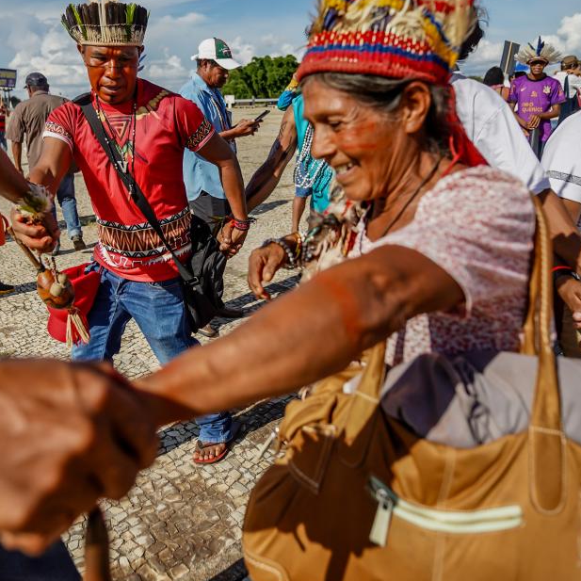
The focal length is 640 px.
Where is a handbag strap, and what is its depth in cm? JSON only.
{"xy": [546, 381], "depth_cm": 91.0}
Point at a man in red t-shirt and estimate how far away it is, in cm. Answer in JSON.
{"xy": [119, 217], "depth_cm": 194.9}
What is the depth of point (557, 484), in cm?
87.8
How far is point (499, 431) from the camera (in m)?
0.90
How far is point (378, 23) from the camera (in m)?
1.06
